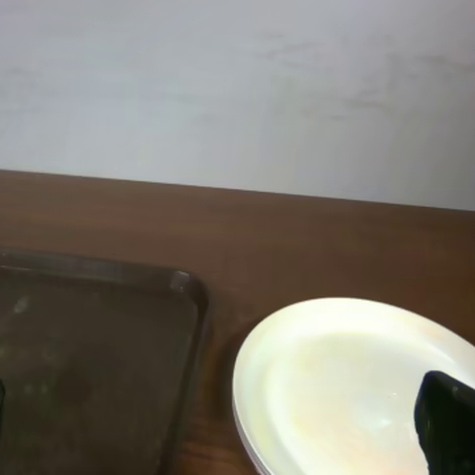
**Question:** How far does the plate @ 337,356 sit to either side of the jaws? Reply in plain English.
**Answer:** Relative to the jaws, the side-to-side position of the plate is 98 millimeters right.

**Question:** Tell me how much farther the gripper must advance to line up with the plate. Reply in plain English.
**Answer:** In the gripper's forward direction, the gap from the tips to the plate measures 189 millimeters.

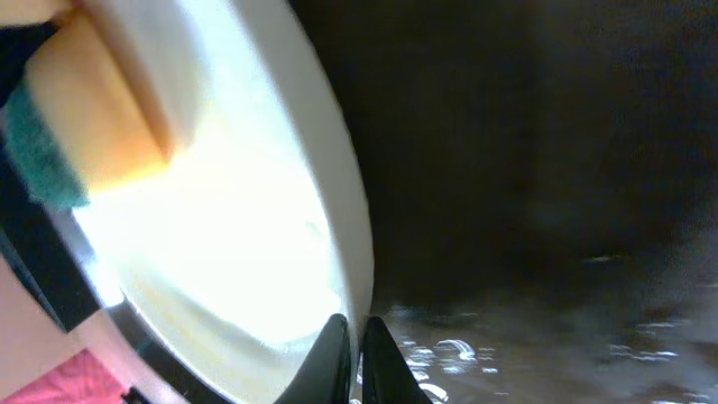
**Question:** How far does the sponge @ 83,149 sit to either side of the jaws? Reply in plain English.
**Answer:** Relative to the jaws, the side-to-side position of the sponge @ 83,149 is 89 millimeters left.

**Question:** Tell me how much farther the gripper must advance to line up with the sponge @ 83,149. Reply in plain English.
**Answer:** In the gripper's forward direction, the gap from the tips to the sponge @ 83,149 measures 41 millimeters.

